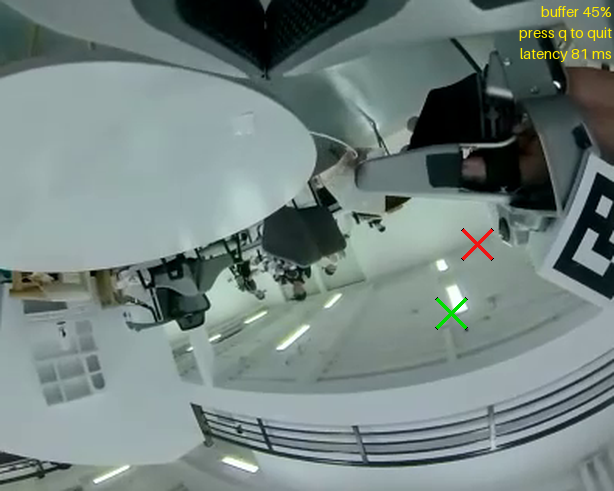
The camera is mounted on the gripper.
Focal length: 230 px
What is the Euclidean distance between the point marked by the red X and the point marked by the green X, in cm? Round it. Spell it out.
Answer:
Two hundred sixty centimetres
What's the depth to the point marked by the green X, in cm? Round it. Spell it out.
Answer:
Three hundred seventy-three centimetres
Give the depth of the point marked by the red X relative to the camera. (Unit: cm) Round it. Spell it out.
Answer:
Five hundred thirty centimetres
